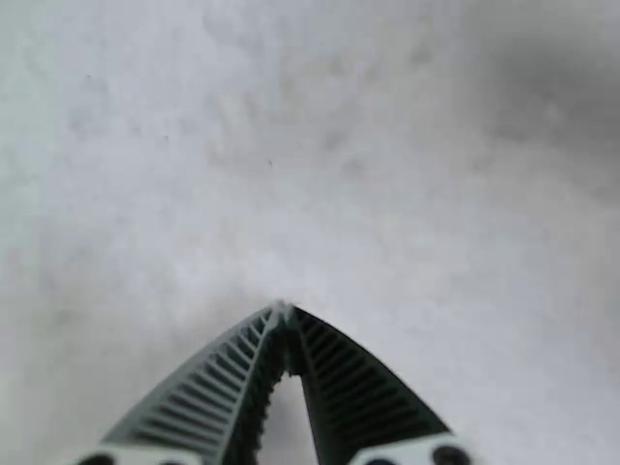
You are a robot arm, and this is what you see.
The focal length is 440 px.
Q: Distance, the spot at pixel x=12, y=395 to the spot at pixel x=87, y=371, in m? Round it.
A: About 0.03 meters
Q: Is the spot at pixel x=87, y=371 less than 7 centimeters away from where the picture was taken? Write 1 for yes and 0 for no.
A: 0
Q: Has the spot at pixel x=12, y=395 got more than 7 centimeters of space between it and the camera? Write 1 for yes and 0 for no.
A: 1
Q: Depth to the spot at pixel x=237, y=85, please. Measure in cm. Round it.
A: About 16 centimeters
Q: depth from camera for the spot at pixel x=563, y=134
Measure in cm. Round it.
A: About 14 centimeters
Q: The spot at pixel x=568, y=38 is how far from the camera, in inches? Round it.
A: About 6 inches
